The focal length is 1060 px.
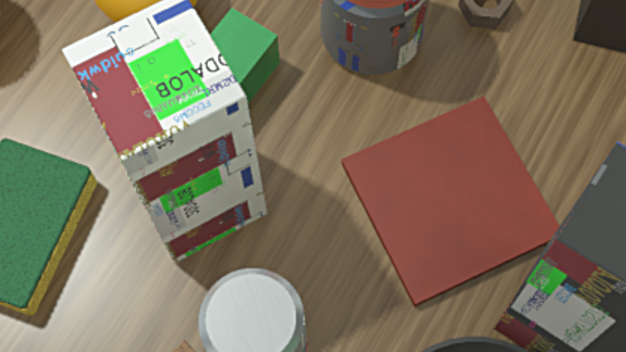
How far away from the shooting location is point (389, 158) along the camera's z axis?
0.69 meters

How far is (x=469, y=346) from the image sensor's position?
633mm

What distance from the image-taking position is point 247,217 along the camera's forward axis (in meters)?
0.68

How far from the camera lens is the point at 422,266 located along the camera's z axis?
668 millimetres

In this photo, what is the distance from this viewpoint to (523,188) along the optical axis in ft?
2.25

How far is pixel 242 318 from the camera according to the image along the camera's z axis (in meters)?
0.53

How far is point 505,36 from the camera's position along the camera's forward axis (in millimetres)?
732

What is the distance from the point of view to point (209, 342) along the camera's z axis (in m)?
0.53
